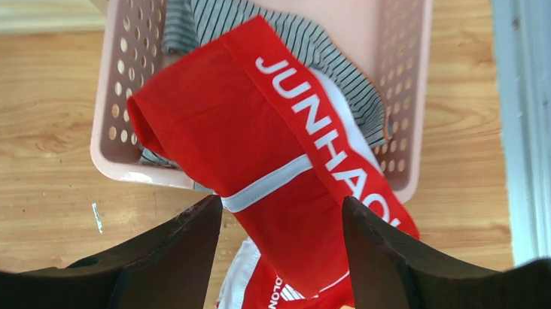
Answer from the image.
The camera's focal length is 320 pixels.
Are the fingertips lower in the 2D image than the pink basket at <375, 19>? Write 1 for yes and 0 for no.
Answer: 1.
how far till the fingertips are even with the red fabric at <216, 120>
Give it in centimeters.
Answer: Something like 5.0 cm.
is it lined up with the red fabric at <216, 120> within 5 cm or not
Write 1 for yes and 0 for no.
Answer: 1
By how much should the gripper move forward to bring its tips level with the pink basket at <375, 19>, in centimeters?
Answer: 21.5 cm.
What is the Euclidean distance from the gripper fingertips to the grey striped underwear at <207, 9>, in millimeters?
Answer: About 177 mm.
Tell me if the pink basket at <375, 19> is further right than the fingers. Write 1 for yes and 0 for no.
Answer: 1
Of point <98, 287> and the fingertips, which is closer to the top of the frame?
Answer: The fingertips are closer to the top edge than point <98, 287>.
